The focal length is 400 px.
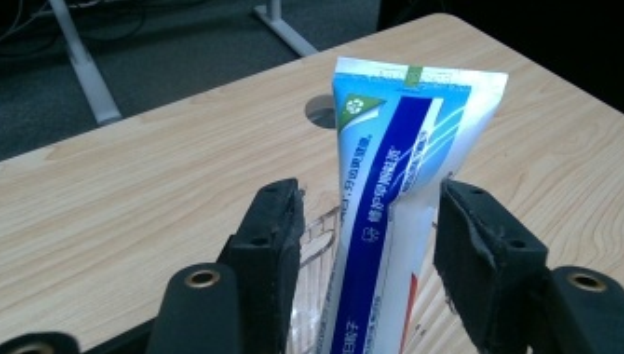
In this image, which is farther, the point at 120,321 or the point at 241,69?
the point at 241,69

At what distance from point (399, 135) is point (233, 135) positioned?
23.7cm

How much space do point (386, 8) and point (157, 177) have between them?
1.167m

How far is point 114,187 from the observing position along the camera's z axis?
299 mm

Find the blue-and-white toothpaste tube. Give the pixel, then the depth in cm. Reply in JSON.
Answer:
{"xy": [382, 218], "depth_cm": 12.1}

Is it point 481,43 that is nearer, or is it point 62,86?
point 481,43

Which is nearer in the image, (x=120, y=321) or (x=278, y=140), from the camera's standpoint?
(x=120, y=321)

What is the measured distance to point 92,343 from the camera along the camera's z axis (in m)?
0.226

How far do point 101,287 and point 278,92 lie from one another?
0.730 ft

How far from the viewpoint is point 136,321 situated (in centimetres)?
23.5

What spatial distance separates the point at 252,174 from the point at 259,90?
0.344 feet

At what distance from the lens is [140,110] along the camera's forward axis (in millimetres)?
1263

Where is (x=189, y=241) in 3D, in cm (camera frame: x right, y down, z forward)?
(-8.2, 4.3, 27.3)

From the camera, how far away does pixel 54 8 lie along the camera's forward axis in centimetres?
121.5

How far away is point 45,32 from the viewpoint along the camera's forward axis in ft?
4.943

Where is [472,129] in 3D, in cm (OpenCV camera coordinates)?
(4.8, -1.4, 12.0)

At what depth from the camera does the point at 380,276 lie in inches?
4.93

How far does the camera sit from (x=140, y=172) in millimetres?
310
